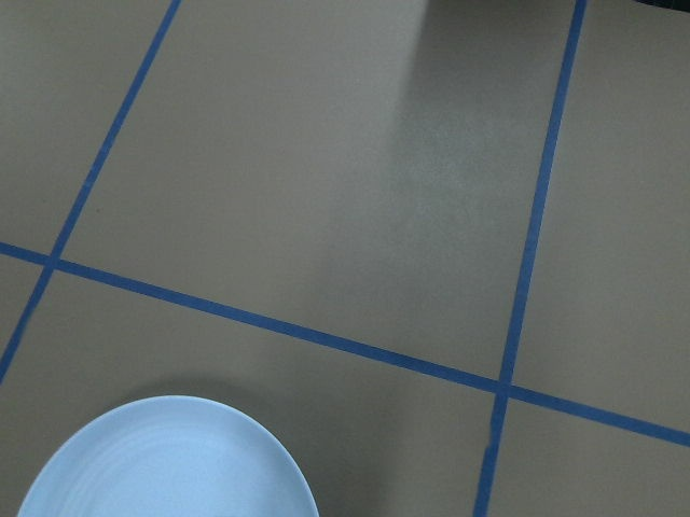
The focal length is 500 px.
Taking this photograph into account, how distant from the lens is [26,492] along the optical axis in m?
0.386

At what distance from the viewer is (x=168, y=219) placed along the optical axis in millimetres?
446

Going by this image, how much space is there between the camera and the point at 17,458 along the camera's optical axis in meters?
0.394

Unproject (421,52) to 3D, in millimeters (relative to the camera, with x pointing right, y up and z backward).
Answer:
(72, 198, -482)

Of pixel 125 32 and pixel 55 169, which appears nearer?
pixel 55 169

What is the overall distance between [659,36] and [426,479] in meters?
0.459

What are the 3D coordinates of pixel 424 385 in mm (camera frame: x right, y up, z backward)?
(62, -102, -396)

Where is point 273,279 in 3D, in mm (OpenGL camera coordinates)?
(-62, -19, -426)

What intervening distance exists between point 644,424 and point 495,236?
184mm

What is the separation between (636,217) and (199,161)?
388 mm

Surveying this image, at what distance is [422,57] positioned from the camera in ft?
1.573

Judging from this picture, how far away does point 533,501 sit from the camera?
0.369 m

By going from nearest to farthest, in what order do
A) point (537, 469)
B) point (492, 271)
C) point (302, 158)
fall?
point (537, 469) < point (492, 271) < point (302, 158)

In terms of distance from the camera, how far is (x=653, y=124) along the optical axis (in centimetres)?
44.8

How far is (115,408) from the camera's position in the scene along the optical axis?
0.402m

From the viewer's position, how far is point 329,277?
42.4 cm

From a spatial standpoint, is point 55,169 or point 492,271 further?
point 55,169

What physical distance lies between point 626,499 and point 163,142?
0.486 meters

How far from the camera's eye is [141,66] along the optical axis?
0.493 m

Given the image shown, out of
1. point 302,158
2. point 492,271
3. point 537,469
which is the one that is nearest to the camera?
point 537,469

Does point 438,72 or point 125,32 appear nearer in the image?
point 438,72

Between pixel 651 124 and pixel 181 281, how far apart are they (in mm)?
441
